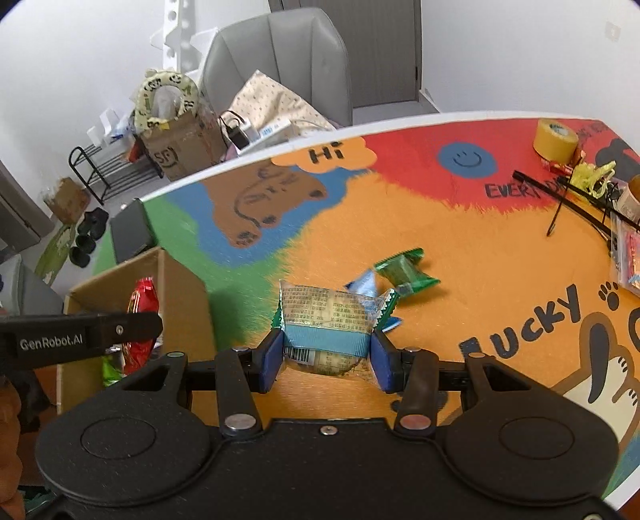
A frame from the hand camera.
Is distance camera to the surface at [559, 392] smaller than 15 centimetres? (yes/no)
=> no
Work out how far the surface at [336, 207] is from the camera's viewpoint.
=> It's 38.5 centimetres away.
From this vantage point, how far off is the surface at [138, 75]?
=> Estimated at 131.7 centimetres.
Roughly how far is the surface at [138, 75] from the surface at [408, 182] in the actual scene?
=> ~193.2 centimetres
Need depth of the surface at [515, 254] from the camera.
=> It's about 30.8 centimetres away.
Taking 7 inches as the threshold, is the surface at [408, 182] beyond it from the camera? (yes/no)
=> yes
